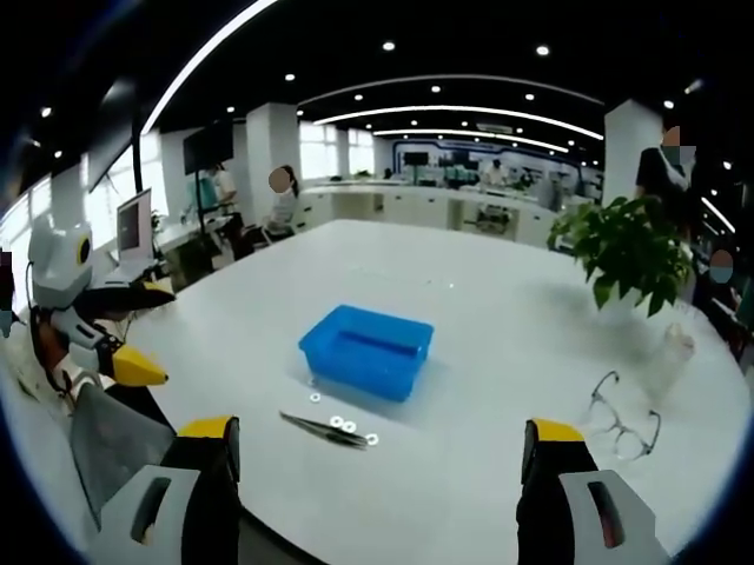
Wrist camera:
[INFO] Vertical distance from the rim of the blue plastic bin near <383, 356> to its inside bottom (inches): 2.0 inches
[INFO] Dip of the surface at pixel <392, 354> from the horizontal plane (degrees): 4 deg
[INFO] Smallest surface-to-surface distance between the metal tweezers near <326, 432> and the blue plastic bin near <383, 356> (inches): 2.4 inches
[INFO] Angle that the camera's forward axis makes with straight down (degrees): 64 deg
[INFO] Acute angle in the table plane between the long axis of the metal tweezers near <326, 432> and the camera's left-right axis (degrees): 19 deg
